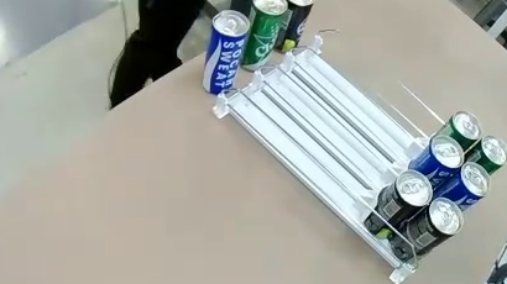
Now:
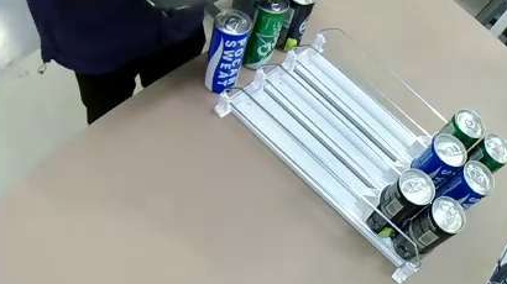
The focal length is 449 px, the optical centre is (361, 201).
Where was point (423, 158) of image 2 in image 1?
[421, 159]
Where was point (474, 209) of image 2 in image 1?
[471, 210]
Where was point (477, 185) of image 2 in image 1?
[475, 187]
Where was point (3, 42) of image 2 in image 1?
[0, 42]
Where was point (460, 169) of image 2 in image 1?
[458, 171]
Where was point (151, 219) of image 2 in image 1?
[149, 220]
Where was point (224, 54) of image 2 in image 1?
[222, 56]
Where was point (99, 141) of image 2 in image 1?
[97, 142]
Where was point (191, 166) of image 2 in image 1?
[188, 167]
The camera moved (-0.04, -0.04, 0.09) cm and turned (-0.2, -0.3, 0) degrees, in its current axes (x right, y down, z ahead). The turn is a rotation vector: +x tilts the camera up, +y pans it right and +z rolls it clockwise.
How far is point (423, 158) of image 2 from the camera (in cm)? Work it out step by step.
Same point in image 1: (421, 159)
Lens distortion: small
With the camera's turn undone = (421, 159) rotated by (0.2, 0.3, 0) degrees = (423, 157)
Disparity in y = 157 - 158 = -1 px, too small to triangulate
Estimated depth ≈ 61.7 cm
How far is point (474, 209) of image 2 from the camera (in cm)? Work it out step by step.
Same point in image 1: (471, 210)
Lens distortion: small
With the camera's turn undone = (471, 210) rotated by (0.2, 0.3, 0) degrees = (473, 208)
Disparity in x = 473 - 474 = -1 px, too small to triangulate
Estimated depth ≈ 76.3 cm
